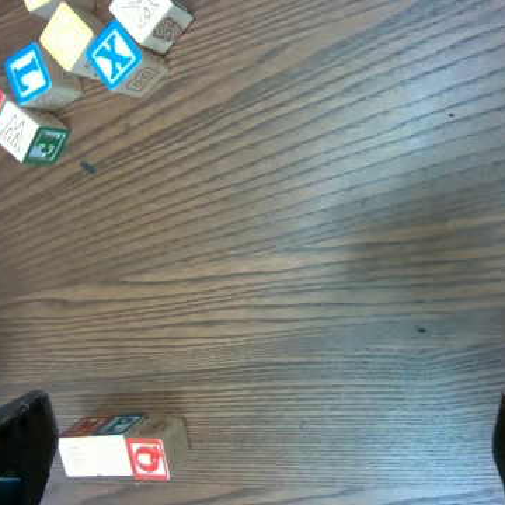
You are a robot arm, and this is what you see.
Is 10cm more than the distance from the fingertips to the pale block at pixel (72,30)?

No

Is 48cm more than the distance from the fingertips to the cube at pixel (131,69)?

Yes

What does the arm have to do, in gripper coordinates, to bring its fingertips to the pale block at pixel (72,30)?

Left by 12.2cm; up by 7.9cm; forward by 22.9cm

